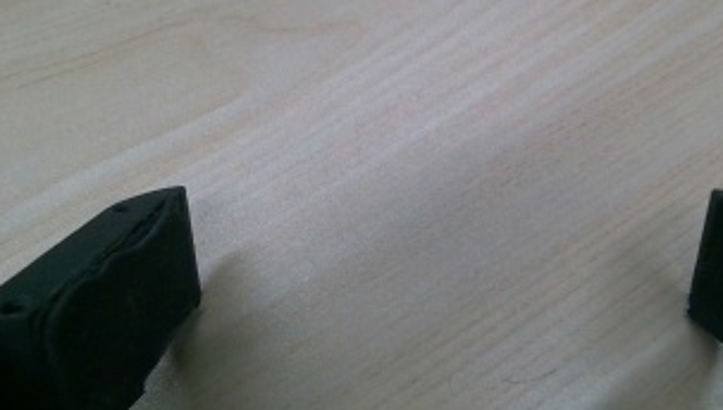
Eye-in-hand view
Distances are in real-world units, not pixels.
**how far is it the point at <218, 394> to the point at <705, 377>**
approximately 8.7 cm

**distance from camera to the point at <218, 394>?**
approximately 9.5 cm

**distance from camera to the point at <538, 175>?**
approximately 10.7 cm

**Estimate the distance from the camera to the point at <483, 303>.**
approximately 9.7 cm

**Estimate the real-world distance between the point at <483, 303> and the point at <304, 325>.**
approximately 3.4 cm

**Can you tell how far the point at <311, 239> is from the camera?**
approximately 10.5 cm

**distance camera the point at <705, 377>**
approximately 8.9 cm

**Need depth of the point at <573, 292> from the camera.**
approximately 9.7 cm

